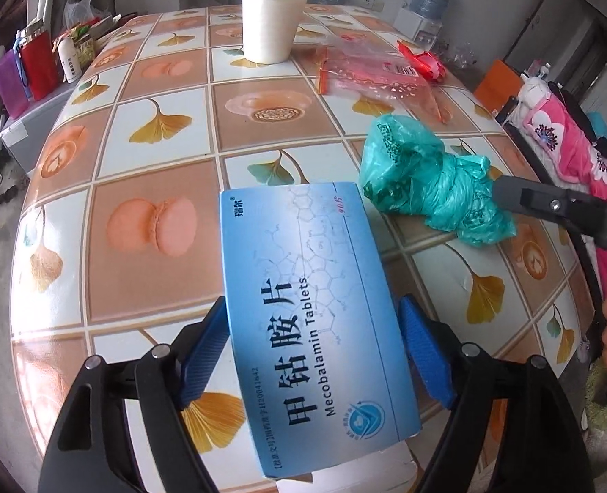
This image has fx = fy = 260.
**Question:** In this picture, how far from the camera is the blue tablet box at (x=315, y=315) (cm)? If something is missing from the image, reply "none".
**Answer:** approx. 9.5 centimetres

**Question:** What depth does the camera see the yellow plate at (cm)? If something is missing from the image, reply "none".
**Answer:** none

